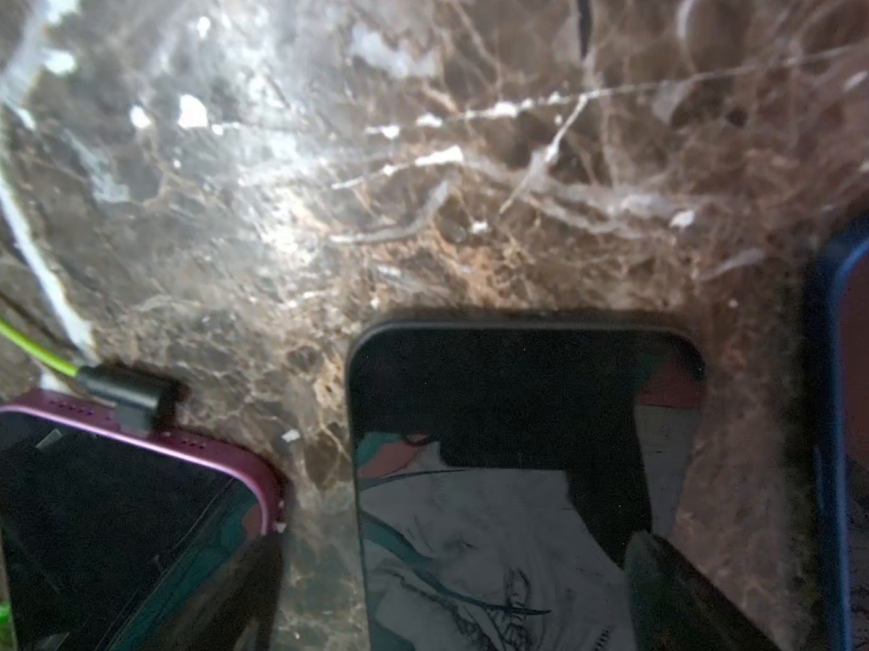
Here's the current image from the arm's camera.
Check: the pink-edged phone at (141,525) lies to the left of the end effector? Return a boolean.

true

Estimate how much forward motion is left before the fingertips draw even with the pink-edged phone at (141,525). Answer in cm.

1.0 cm

